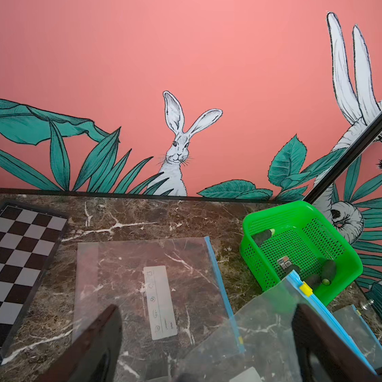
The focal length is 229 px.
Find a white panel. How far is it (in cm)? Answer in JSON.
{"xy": [159, 302], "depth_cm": 48.5}
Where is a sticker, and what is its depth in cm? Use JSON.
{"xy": [285, 263], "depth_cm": 70.2}
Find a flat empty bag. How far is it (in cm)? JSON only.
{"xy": [118, 271], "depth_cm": 49.3}
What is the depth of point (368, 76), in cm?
68.2
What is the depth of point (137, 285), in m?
0.490
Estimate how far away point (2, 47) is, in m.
0.381
